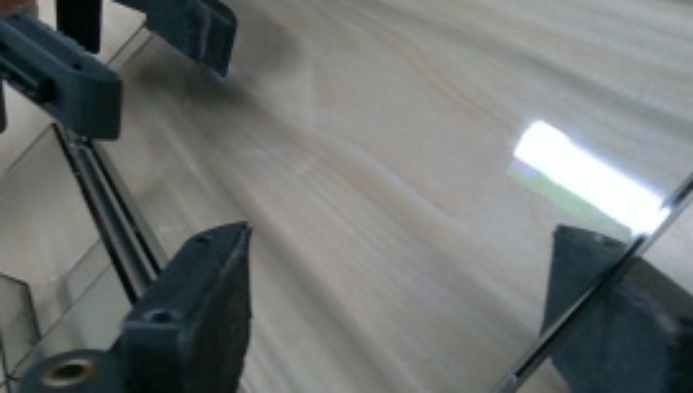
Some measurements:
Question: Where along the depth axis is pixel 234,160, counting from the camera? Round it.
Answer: Close to 0.21 m.

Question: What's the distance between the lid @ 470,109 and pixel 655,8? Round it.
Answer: It's about 0.05 m.

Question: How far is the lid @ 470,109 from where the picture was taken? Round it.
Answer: 0.16 m, roughly.

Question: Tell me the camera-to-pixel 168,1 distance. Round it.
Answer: It's about 0.21 m away.

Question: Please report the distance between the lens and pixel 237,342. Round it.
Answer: About 0.09 m from the camera.

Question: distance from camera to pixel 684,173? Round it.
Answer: It's 0.12 m away.

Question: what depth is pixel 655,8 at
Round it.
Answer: I'd say 0.15 m.

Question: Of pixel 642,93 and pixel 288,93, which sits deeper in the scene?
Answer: I think pixel 288,93.

